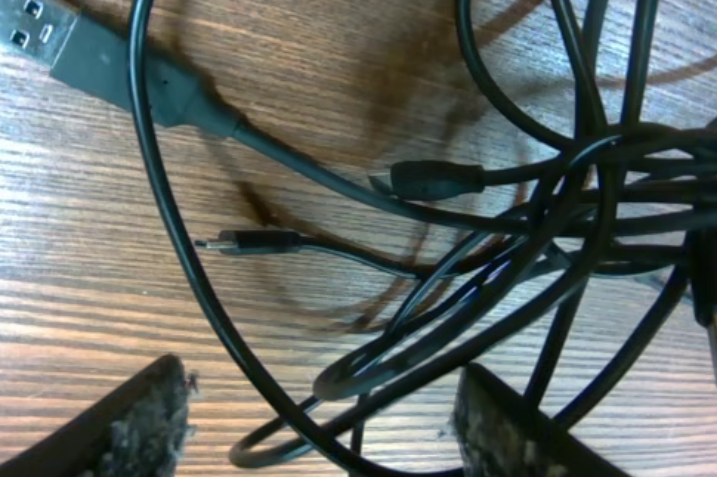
### my fingertips and the plug located at x=417, y=180: how far apart (cm)?
5.9

